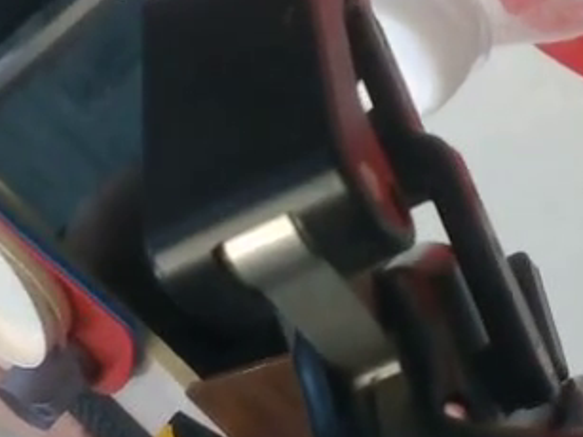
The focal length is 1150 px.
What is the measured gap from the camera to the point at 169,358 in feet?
4.405

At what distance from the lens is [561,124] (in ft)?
1.884

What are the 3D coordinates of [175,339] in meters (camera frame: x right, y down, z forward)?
(-0.142, 0.148, 1.405)

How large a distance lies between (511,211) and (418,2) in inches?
16.02

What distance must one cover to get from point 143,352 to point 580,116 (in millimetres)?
849

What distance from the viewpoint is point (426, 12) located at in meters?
0.250

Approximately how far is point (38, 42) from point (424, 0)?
4.782ft

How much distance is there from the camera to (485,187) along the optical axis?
2.108 feet

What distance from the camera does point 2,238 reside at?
1.248m

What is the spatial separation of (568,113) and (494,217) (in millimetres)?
105

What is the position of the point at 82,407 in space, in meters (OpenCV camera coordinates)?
(-0.290, 0.262, 1.588)

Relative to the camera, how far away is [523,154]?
60.7 centimetres

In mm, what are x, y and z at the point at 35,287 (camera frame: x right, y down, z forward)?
(-281, 76, 1260)

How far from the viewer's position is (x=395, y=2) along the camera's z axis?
0.823 ft

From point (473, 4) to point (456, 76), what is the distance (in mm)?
16

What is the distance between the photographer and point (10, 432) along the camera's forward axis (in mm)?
1888

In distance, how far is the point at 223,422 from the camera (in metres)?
1.276
